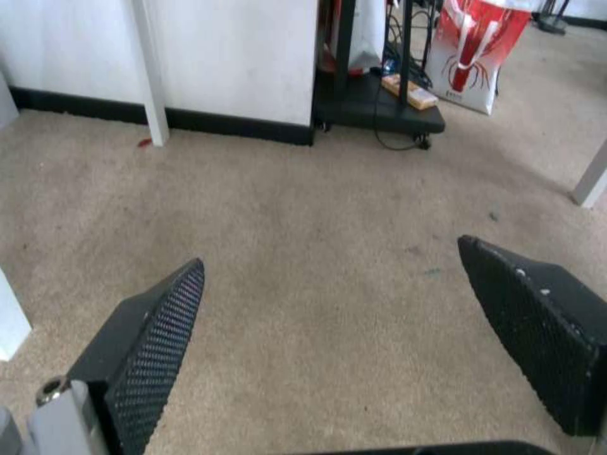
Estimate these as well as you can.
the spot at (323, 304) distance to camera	57.7 cm
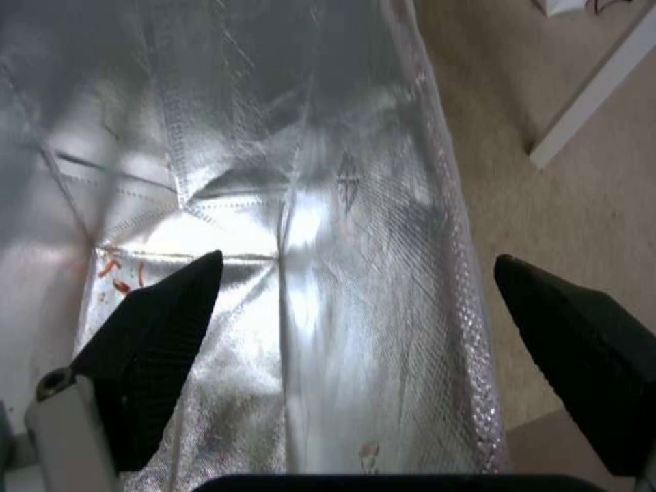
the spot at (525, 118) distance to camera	62.9 cm
